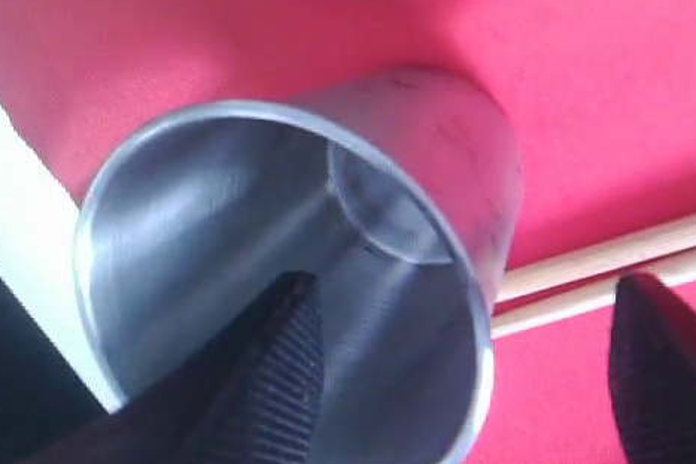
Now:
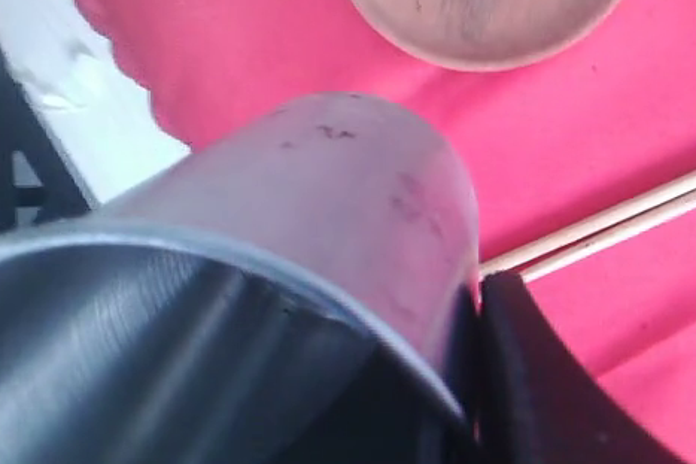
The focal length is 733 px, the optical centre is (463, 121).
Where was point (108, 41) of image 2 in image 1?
out of view
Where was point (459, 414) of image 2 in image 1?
on the gripper
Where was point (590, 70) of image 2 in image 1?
out of view
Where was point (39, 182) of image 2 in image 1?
out of view
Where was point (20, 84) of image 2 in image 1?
out of view
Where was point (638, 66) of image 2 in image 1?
out of view
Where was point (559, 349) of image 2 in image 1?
on the gripper
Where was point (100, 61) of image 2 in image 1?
out of view
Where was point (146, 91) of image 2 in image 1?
out of view
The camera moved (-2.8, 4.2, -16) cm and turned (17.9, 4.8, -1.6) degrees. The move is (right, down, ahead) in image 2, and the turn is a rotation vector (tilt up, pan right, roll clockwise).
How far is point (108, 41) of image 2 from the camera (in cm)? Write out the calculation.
Match in image 1: out of view, so can't triangulate
Depth by eye ≈ 38.2 cm
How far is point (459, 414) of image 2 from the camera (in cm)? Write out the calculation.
Match in image 1: it moves with the camera, so can't triangulate
Depth by eye ≈ 8.1 cm
